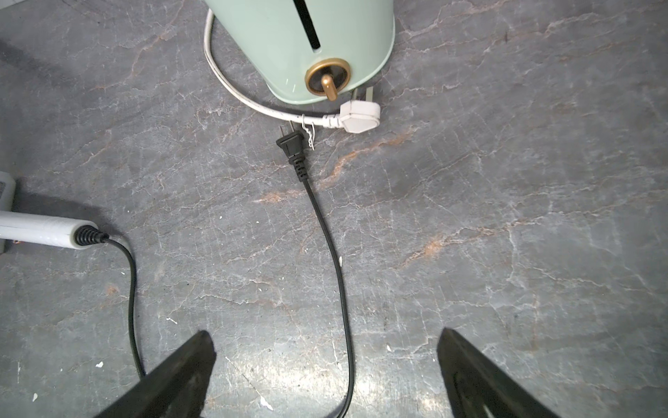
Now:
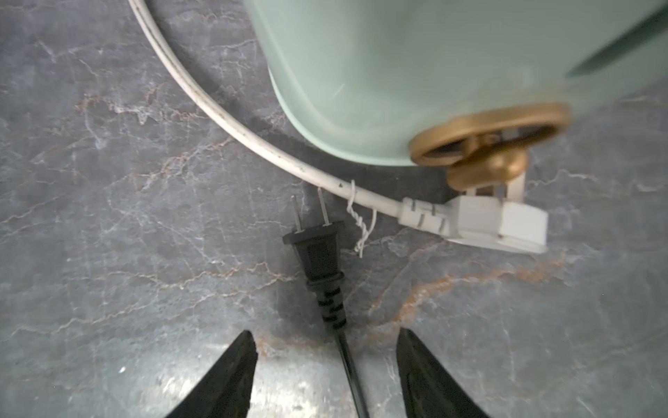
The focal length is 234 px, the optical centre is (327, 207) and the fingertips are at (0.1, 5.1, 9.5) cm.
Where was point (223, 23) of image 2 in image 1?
[247, 65]
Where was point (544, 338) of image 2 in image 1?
[404, 169]
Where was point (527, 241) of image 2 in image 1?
[364, 115]
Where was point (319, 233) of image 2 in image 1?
[287, 137]
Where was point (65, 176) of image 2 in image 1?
[192, 143]
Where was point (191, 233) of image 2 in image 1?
[242, 155]
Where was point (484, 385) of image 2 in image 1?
[376, 196]
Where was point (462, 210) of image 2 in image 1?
[341, 111]
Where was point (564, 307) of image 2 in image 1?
[413, 153]
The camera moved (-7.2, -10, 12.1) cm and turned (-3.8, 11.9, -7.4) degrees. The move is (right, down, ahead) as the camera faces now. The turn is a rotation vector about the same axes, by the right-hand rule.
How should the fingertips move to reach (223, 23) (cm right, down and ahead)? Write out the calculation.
In image 1: (247, 65)
Lens distortion: small
With the camera's turn undone = (247, 65) rotated by (3.8, -11.9, 7.4) degrees = (206, 14)
Shift in x = 206 - 223 = -17 px
Pixels from centre = 206 - 327 = -121 px
Depth = (focal length * move right - pixels from centre * move ahead) / shift = (234 * (-7.2) - (-121) * 12.1) / (-17) = (-1684.8 - (-1464.1)) / (-17) = -220.7 / (-17) = 13.0 cm
Right of the camera: about -5.7 cm
Down from the camera: about -9.6 cm
Offset = (right, down, depth) - fingertips = (-5.7, -9.6, 13.0) - (0.1, 5.1, 9.5) = (-5.8, -14.7, 3.5) cm
Between the fingers? no
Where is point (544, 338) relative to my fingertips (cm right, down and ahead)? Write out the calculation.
In image 1: (404, 169)
Lens distortion: small
With the camera's turn undone = (404, 169) rotated by (3.8, -11.9, 7.4) degrees = (359, 162)
Shift in x = 359 - 544 = -185 px
Pixels from centre = 359 - 327 = 32 px
Depth = (focal length * move right - pixels from centre * move ahead) / shift = (234 * (-7.2) - 32 * 12.1) / (-185) = (-1684.8 - 387.2) / (-185) = -2072 / (-185) = 11.2 cm
Right of the camera: about 10.4 cm
Down from the camera: about 5.8 cm
Offset = (right, down, depth) - fingertips = (10.4, 5.8, 11.2) - (0.1, 5.1, 9.5) = (10.3, 0.7, 1.7) cm
Between the fingers? no
